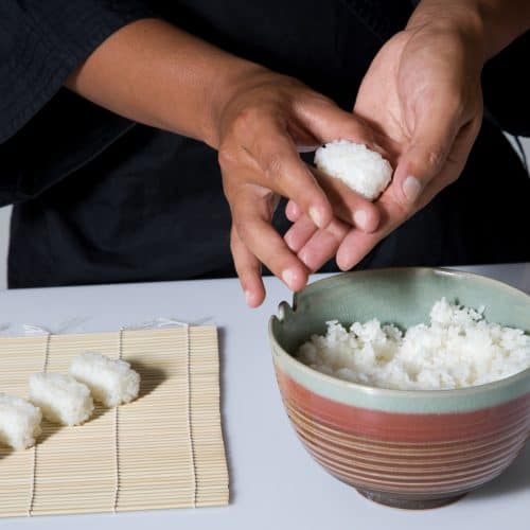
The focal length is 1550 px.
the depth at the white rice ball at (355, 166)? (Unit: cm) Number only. 108.2
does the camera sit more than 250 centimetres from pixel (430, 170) no
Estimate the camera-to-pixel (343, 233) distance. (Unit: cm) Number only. 107.3
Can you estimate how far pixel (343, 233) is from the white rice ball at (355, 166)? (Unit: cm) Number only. 4.8
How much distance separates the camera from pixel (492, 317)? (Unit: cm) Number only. 109.7
